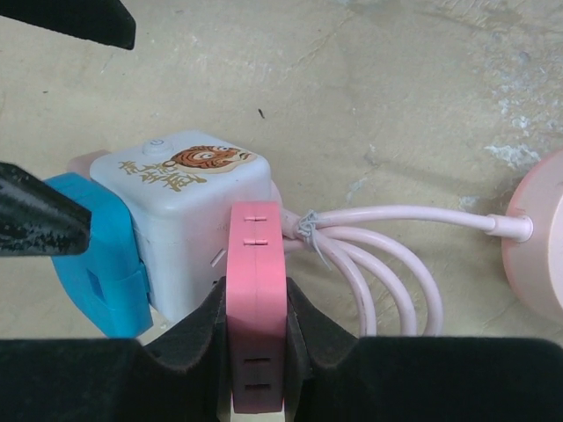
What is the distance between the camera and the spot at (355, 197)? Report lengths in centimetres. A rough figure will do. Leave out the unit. 25
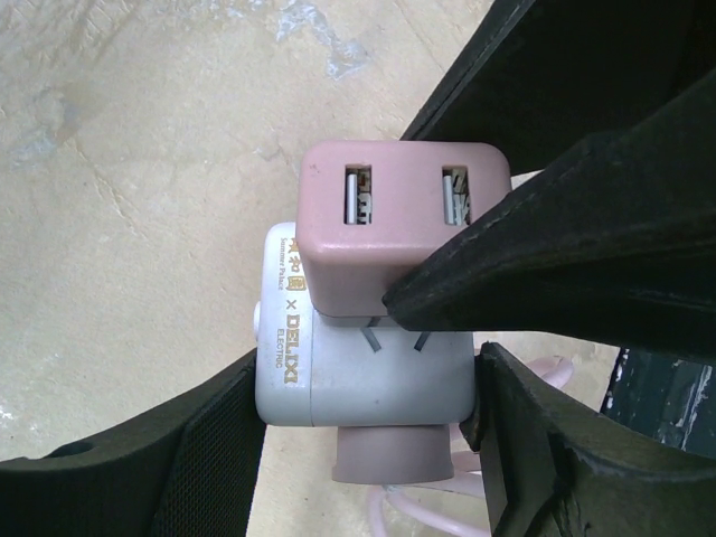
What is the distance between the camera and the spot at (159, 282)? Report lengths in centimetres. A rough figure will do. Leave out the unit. 26
